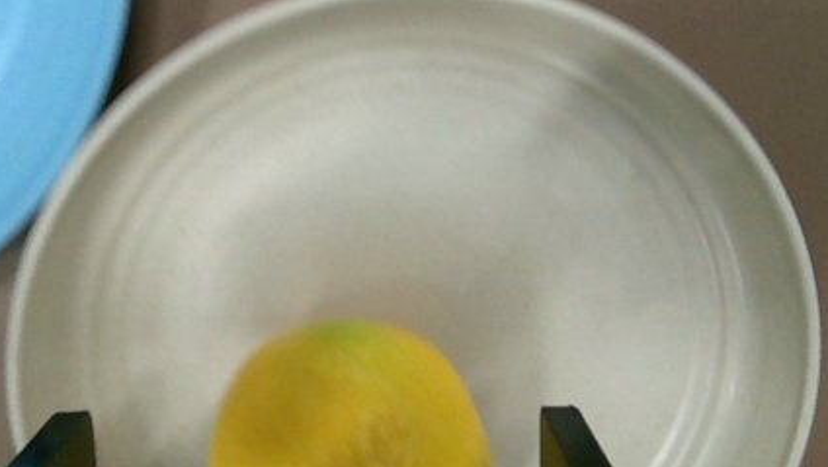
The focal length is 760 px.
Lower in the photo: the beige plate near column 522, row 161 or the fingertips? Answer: The fingertips.
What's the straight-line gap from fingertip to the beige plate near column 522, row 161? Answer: 2.9 inches.
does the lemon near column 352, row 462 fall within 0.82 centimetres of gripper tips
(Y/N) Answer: N.
